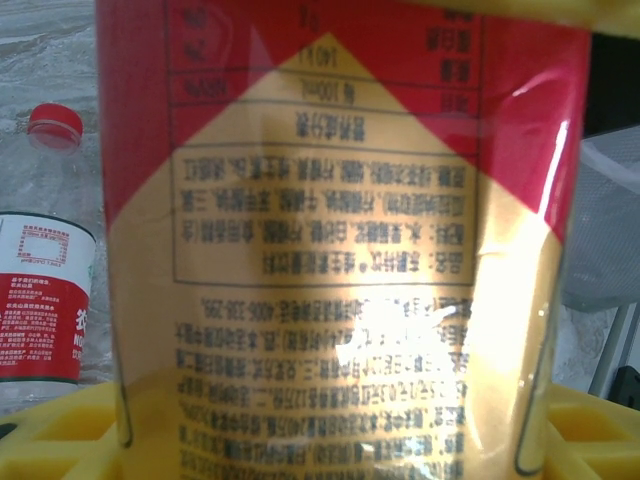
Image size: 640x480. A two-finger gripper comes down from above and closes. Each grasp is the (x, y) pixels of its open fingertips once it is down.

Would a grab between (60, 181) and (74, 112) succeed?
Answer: Yes

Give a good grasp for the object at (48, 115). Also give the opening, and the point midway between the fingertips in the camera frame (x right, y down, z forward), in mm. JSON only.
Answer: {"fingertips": [[53, 179], [92, 120]], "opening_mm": 64, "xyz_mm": [-190, -70, 294]}

